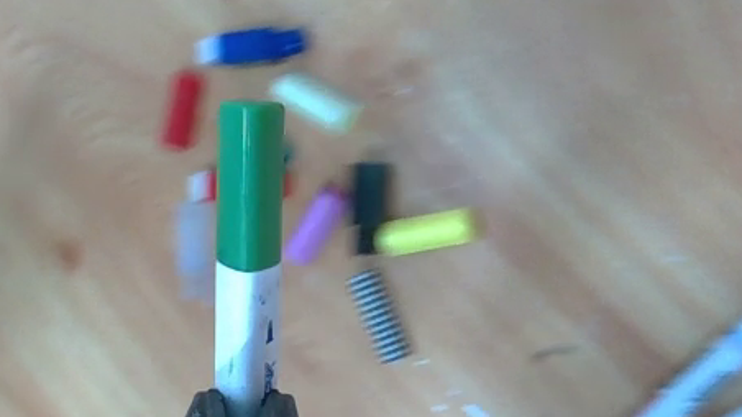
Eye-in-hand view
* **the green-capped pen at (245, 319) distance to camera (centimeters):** 13.3
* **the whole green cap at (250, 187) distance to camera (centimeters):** 12.7
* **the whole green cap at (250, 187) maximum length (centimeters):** 3.0
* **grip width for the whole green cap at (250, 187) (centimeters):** 1.2
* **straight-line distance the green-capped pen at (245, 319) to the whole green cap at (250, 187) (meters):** 0.024
